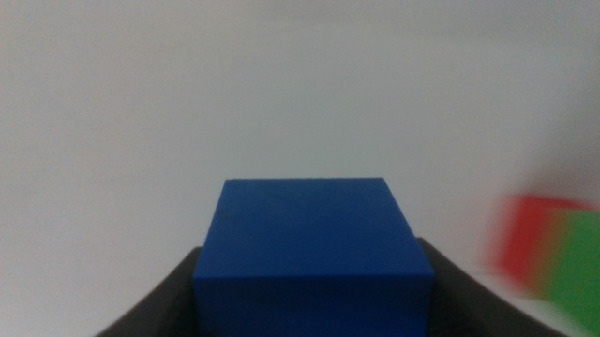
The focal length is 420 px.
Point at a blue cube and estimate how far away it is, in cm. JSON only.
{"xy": [313, 268], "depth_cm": 9.9}
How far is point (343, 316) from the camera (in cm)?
10.0
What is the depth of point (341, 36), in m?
0.253
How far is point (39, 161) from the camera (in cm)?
26.1
